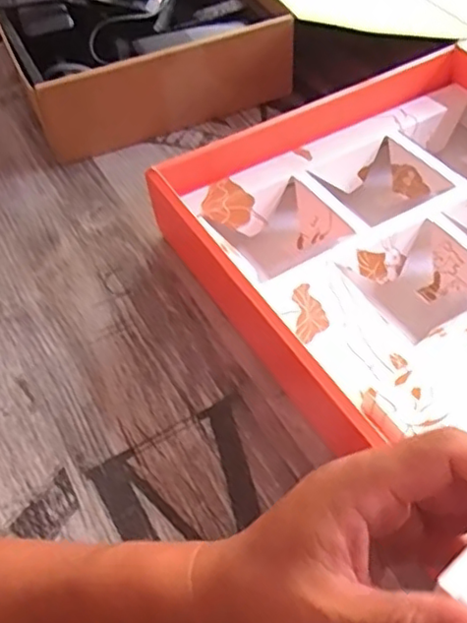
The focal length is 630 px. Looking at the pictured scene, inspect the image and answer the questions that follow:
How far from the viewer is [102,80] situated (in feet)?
1.90

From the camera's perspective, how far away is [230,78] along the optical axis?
2.091 ft

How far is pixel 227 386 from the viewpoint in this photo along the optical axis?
44.4cm

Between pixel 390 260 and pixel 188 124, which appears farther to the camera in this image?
pixel 188 124

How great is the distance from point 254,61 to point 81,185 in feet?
0.70

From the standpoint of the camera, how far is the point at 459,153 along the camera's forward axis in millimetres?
578

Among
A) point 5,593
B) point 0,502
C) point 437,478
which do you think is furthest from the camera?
point 0,502

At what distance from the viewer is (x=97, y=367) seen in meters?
0.46

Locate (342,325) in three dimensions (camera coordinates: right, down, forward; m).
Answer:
(0.073, 0.009, 0.421)

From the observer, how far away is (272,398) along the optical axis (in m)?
0.44

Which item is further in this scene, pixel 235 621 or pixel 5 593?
pixel 5 593

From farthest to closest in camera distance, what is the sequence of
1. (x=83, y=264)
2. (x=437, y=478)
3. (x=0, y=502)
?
(x=83, y=264) > (x=0, y=502) > (x=437, y=478)

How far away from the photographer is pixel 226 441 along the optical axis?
41.8cm

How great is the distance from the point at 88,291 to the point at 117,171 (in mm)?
152

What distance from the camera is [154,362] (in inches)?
18.21

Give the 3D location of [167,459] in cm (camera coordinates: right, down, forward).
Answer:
(-4.3, 9.6, 41.1)

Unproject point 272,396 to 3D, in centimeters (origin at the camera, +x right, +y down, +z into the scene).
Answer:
(2.8, 5.9, 44.0)

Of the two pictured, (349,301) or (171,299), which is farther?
(171,299)

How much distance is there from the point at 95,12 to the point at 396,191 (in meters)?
0.41

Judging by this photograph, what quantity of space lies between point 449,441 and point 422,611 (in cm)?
6.0

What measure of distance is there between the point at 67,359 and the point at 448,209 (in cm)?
31.2

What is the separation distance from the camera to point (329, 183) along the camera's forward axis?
0.54 meters

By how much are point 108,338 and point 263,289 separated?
127 mm
